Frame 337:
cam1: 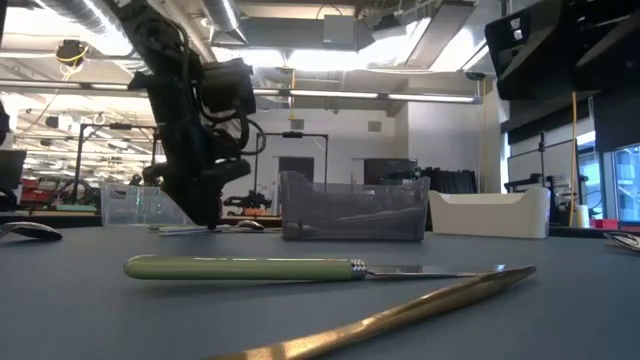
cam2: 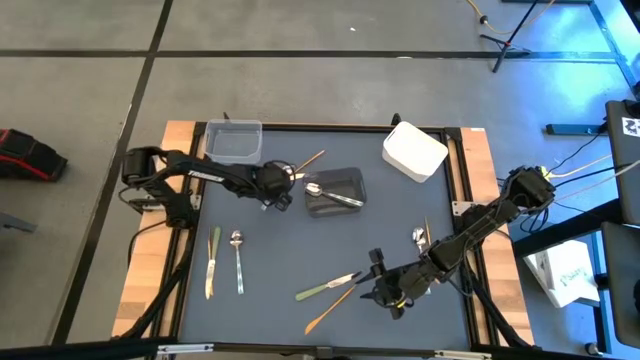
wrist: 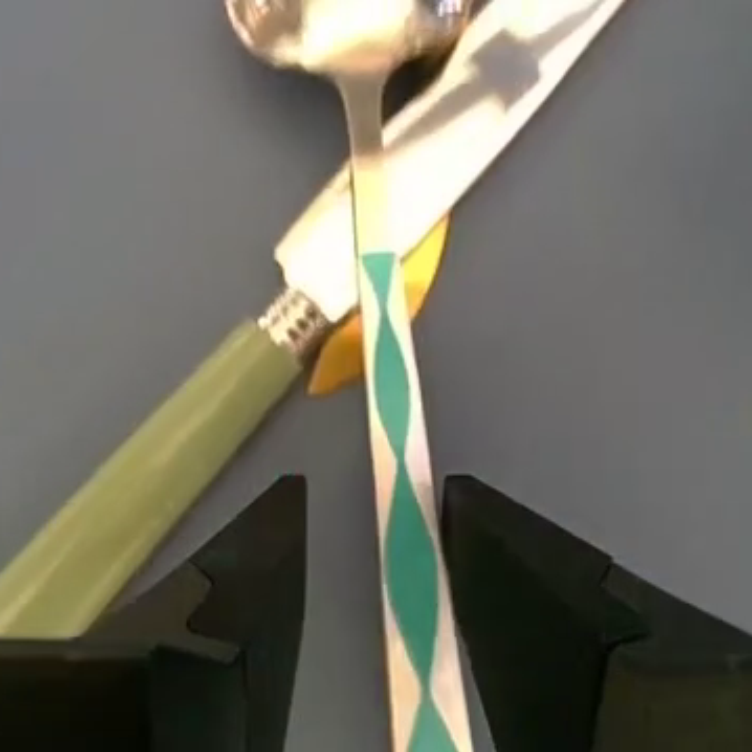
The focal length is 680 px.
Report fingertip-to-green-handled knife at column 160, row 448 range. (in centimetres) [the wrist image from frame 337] 3.8
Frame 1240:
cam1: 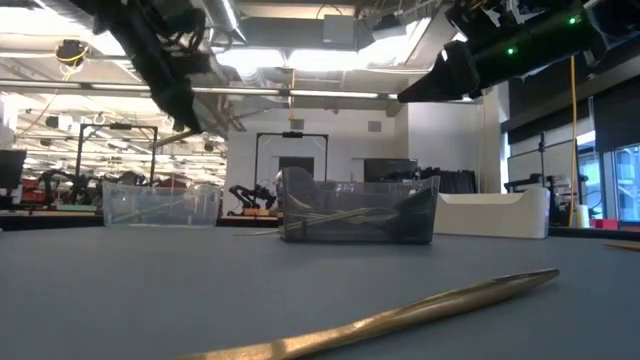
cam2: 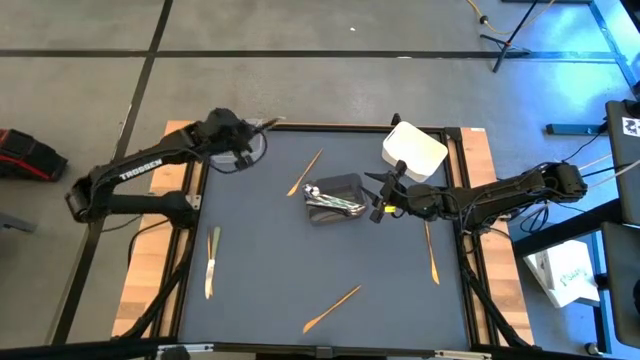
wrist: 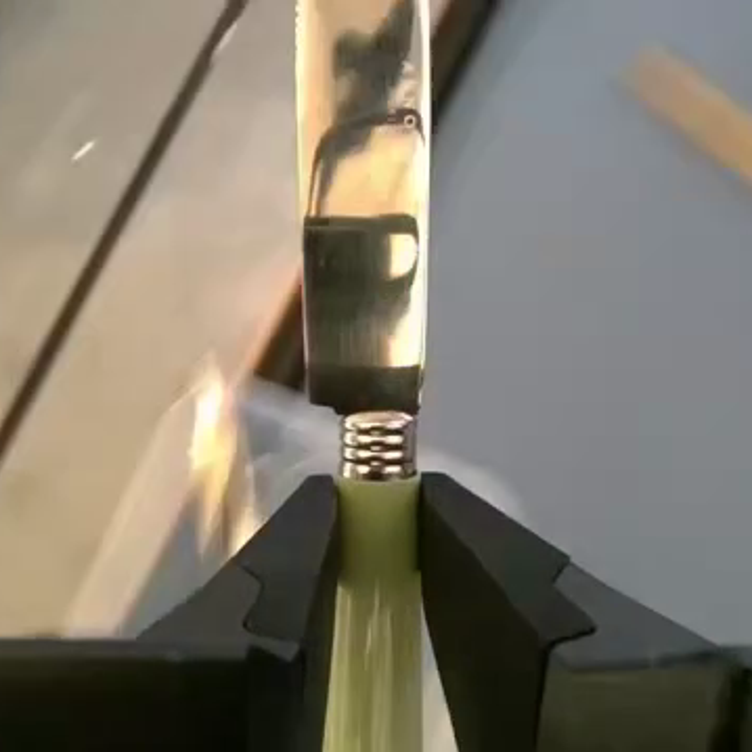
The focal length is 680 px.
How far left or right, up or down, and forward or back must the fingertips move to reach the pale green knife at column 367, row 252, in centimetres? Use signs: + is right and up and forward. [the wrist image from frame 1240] -0.2, +4.0, -0.1
